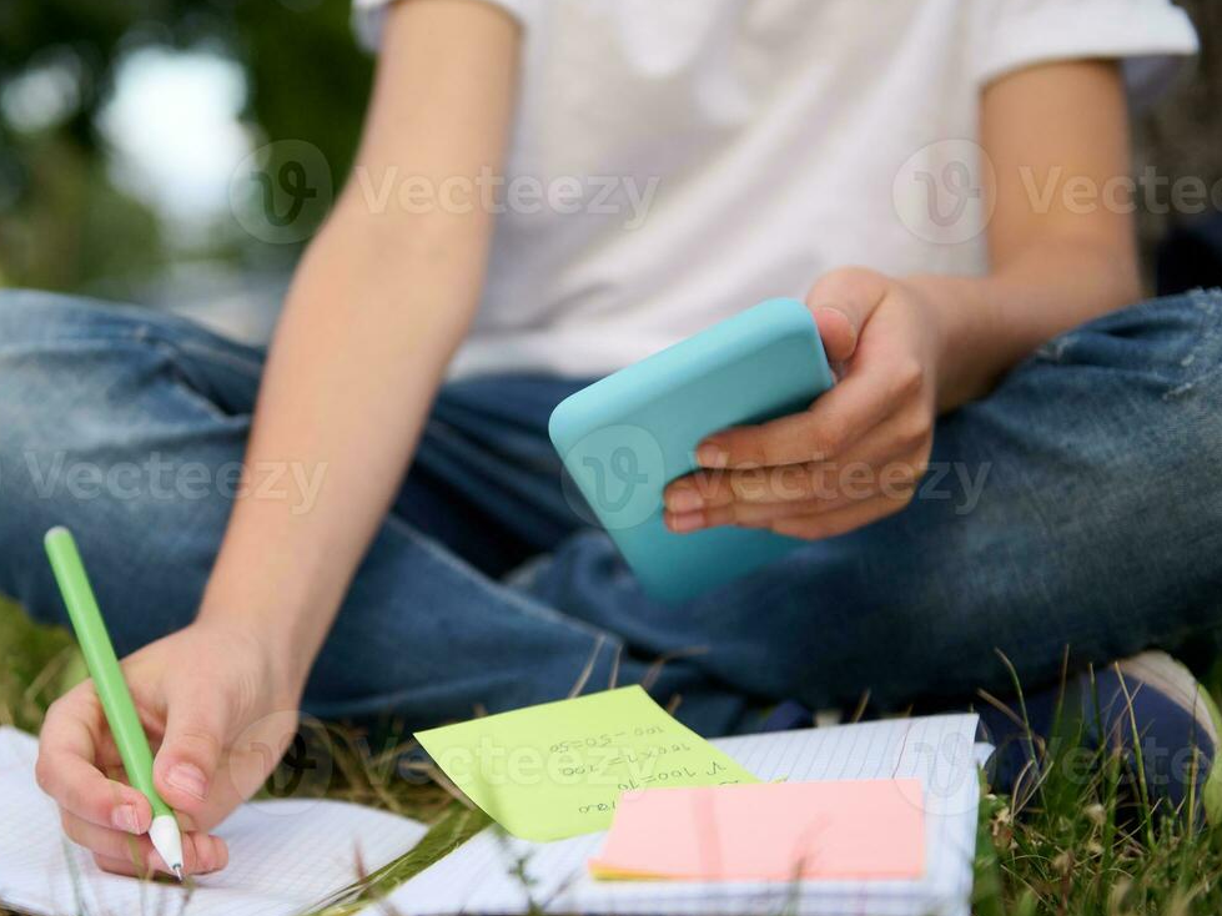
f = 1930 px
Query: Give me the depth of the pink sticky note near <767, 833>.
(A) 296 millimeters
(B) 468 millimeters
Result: B
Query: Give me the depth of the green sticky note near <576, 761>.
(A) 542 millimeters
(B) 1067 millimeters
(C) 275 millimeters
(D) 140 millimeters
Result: A
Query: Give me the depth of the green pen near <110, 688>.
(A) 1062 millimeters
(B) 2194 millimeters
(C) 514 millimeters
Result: C
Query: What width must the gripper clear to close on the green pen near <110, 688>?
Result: 8 millimeters
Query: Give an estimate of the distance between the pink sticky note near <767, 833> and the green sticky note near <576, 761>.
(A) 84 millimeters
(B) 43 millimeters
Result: A
